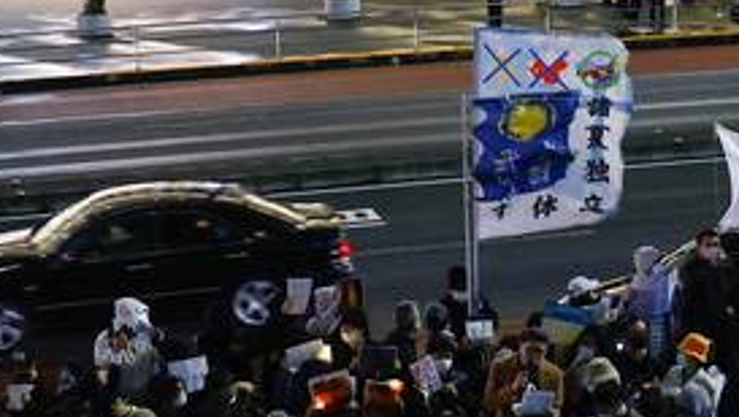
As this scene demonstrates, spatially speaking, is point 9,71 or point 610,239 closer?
point 610,239

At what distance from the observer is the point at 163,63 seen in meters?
34.3

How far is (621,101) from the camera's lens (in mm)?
13139

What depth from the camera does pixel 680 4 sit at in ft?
132

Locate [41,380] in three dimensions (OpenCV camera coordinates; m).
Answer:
(-2.18, 1.15, 12.03)

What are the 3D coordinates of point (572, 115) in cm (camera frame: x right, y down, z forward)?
(151, -70, 1318)

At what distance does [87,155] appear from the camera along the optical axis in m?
26.2

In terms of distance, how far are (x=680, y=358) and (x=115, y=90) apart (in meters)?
22.0

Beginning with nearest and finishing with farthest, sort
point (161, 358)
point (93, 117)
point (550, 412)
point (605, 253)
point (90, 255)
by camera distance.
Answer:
point (550, 412)
point (161, 358)
point (90, 255)
point (605, 253)
point (93, 117)

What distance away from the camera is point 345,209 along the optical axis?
22379 millimetres

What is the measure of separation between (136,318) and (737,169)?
4725 millimetres

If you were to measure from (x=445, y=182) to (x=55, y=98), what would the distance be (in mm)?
10473

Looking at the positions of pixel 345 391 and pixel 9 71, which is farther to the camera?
pixel 9 71

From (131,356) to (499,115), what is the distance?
318 cm

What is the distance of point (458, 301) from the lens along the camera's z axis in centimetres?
1361

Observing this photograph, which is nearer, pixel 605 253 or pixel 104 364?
pixel 104 364

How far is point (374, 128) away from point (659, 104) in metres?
4.95

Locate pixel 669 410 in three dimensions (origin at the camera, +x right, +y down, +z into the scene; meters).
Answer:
(1.87, 1.25, 10.92)

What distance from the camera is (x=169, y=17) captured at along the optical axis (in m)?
40.4

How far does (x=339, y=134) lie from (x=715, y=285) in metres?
14.5

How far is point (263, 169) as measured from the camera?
24.1 meters

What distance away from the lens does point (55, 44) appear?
36.6 m

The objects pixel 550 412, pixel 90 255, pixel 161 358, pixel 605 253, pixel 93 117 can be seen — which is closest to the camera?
pixel 550 412
